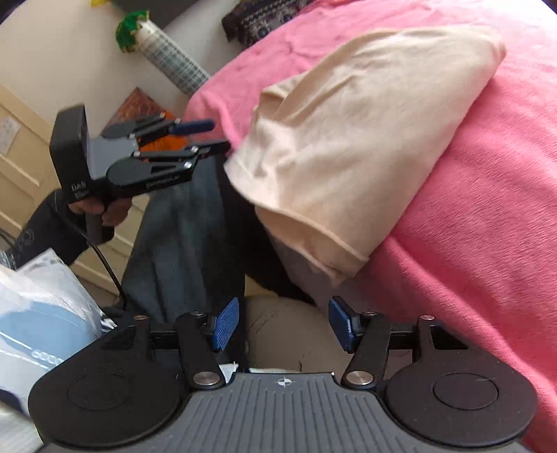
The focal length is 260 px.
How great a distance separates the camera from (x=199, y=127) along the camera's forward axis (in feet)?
0.994

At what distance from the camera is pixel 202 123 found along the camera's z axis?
0.303 meters

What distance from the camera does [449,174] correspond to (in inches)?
5.40

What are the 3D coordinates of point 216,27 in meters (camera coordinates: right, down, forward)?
(-0.442, -1.373, 1.216)

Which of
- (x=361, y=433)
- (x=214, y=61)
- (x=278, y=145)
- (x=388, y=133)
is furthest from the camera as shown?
(x=214, y=61)

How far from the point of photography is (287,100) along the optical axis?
248mm

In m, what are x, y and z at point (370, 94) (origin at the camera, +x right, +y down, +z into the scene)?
(0.069, -0.116, 0.176)

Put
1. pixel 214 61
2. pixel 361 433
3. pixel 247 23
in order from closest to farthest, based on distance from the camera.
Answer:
pixel 361 433 → pixel 247 23 → pixel 214 61

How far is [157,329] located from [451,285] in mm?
144

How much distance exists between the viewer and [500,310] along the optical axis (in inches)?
3.76

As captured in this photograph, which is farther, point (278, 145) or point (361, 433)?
point (278, 145)

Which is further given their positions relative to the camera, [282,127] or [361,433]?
[282,127]

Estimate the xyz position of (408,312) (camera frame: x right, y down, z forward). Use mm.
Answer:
(80, 46, 150)

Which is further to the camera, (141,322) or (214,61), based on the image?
(214,61)

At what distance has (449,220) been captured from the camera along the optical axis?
5.10 inches

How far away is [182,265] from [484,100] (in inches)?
13.39

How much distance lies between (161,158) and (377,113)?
0.689ft

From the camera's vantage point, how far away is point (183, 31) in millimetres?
1143

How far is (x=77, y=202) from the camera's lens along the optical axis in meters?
0.229

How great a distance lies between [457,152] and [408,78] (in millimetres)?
70

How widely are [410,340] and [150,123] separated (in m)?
0.337

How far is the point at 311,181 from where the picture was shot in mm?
195

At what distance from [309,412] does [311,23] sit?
2.400 ft
